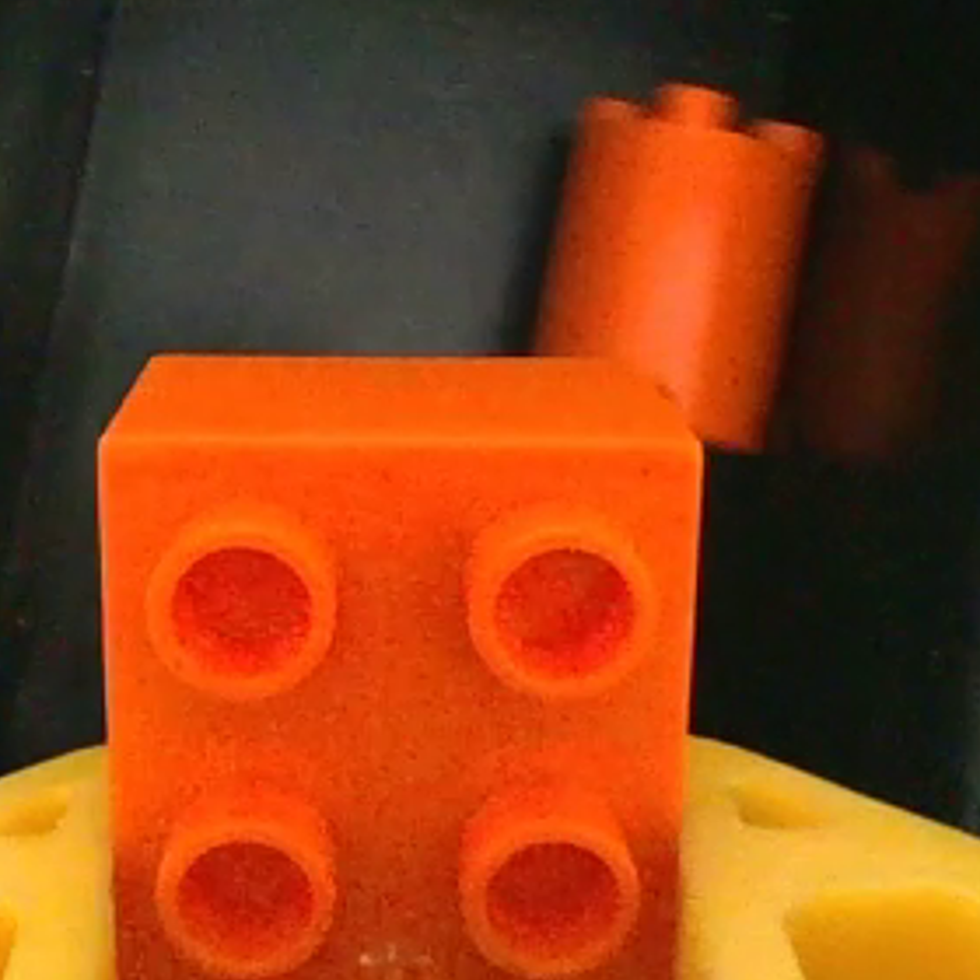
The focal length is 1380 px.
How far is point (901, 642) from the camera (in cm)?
14.3
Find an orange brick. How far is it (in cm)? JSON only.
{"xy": [407, 579], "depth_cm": 7.0}
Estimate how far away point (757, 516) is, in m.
0.186
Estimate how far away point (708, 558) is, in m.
0.199
